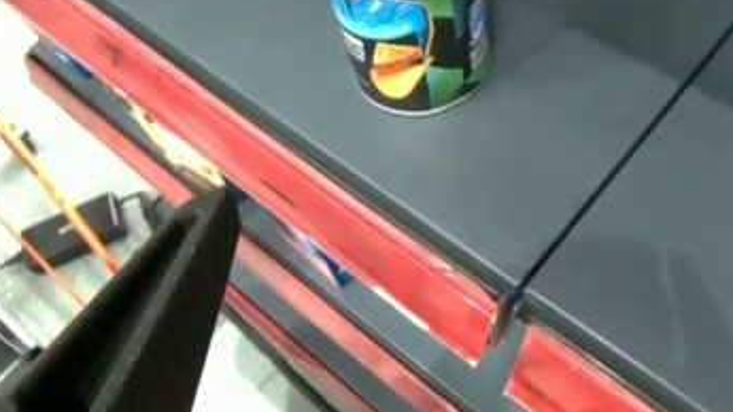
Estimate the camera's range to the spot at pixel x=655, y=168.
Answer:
0.290 m
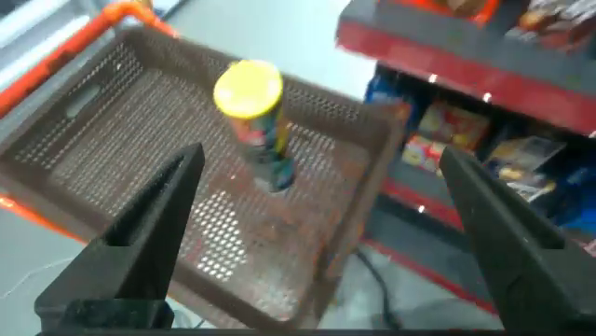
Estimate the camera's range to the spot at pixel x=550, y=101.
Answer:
0.427 m
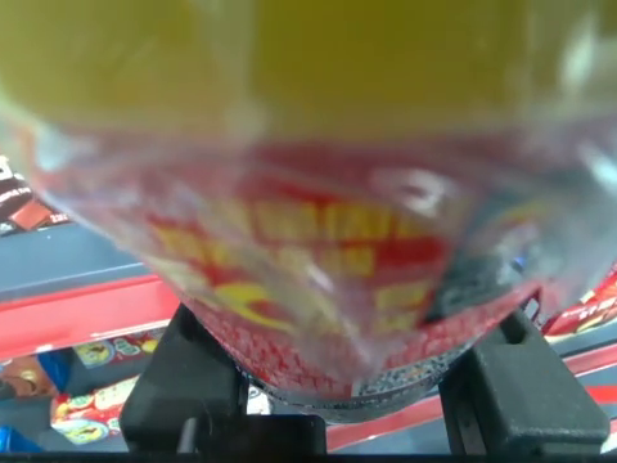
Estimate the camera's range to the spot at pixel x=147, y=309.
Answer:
0.295 m
